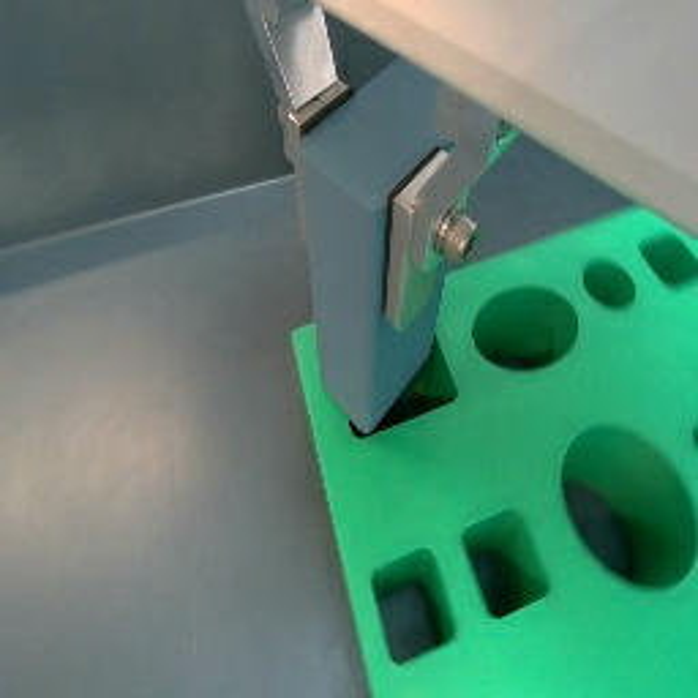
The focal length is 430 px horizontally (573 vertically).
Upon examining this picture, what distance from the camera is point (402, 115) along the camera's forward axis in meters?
0.123

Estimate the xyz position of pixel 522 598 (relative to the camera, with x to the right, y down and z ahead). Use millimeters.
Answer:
(81, 84, 189)

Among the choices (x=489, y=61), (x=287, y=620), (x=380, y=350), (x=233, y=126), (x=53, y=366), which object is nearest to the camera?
(x=489, y=61)

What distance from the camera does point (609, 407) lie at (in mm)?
194

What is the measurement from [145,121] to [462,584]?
30.4 centimetres

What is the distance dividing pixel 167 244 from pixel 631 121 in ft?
1.035

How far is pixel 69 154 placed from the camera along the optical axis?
0.998 feet

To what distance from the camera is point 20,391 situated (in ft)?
0.886

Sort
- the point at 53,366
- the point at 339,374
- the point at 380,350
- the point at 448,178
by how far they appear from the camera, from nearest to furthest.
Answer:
the point at 448,178 < the point at 380,350 < the point at 339,374 < the point at 53,366

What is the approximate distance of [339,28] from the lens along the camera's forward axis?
304 mm

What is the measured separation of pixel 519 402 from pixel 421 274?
0.095m

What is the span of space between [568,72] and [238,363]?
0.235 meters

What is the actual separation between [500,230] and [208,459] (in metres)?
0.235

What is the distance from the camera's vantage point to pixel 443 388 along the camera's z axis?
21.9 cm

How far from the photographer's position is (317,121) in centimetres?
12.3

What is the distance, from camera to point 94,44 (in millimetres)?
276

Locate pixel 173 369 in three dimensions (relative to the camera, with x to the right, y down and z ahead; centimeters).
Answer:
(-10.8, 1.0, 27.3)

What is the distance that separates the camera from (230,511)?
0.232 metres

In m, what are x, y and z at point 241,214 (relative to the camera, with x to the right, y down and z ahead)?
(-0.078, -0.079, 0.332)

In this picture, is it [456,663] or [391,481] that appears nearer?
[456,663]

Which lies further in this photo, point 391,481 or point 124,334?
point 124,334

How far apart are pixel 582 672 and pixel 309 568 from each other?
0.400 ft

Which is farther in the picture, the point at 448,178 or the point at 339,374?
the point at 339,374
